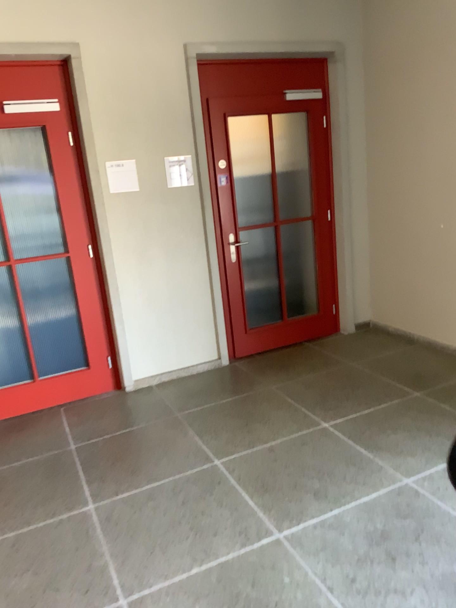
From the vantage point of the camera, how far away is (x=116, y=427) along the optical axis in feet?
10.8

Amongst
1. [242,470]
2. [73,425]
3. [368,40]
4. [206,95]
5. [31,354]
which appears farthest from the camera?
[368,40]

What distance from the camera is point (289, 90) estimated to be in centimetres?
411

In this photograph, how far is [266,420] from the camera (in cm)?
319

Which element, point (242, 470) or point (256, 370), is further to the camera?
point (256, 370)

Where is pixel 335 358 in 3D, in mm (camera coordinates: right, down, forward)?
(881, 500, 4117)

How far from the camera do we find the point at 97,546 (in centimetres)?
222

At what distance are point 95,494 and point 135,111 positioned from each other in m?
2.53

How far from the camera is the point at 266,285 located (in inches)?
183

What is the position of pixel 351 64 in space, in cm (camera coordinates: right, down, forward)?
(104, -195, 422)

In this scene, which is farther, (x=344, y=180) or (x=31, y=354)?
(x=344, y=180)

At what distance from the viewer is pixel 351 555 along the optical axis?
203 centimetres

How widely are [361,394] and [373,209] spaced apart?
186 cm

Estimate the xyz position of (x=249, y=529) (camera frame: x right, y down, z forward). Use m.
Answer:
(0.10, 1.03, 2.23)

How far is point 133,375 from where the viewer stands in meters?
3.90

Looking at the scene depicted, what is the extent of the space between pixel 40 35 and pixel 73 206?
110 cm

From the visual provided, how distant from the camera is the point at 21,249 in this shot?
348 centimetres

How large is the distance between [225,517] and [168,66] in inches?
118

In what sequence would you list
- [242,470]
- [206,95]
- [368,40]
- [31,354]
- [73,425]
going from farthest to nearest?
[368,40], [206,95], [31,354], [73,425], [242,470]

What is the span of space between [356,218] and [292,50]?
1510 mm

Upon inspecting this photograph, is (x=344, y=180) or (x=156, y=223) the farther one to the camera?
(x=344, y=180)

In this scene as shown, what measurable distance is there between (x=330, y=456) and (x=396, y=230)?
7.42 feet

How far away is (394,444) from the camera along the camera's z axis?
2764 millimetres
